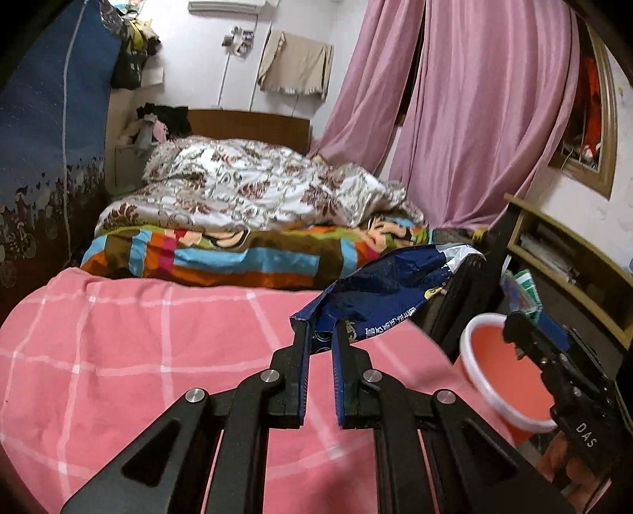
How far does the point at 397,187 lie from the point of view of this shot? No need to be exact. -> 117 centimetres
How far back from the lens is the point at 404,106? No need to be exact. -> 125 centimetres
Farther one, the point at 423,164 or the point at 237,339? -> The point at 423,164
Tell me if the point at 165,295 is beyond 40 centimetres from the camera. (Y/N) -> N
